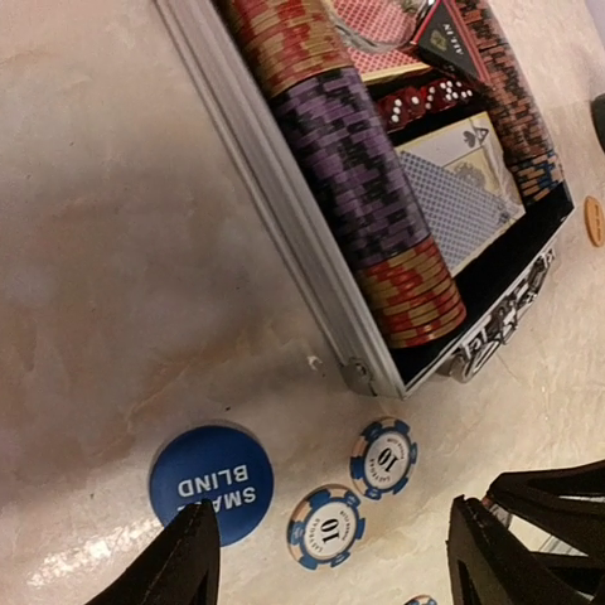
<question>which is closer to the gripper's fingertips, the orange disc or the blue SMALL BLIND button? give the object's name.</question>
<answer>blue SMALL BLIND button</answer>
<question>Tell me: which way should the gripper move sideways to line up with the blue card deck, left or right?</question>
<answer>right</answer>
<question>relative to the camera, is the blue card deck farther or closer than the orange disc?</question>
<answer>closer</answer>
